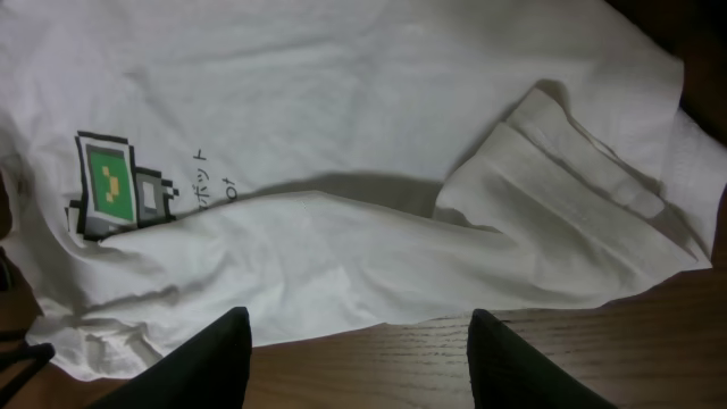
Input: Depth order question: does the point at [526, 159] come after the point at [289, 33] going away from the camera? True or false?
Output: False.
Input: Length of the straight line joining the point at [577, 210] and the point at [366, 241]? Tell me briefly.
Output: The point at [577, 210] and the point at [366, 241] sit about 12.4 cm from each other.
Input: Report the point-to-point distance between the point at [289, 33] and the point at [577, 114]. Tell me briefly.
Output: The distance separating the point at [289, 33] and the point at [577, 114] is roughly 17.5 cm.
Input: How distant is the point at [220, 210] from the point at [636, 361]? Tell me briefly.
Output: Measured in 3D, the distance from the point at [636, 361] to the point at [220, 210] is 28.8 cm.
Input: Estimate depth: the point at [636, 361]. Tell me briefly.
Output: The camera sees the point at [636, 361] at a depth of 19.6 cm.
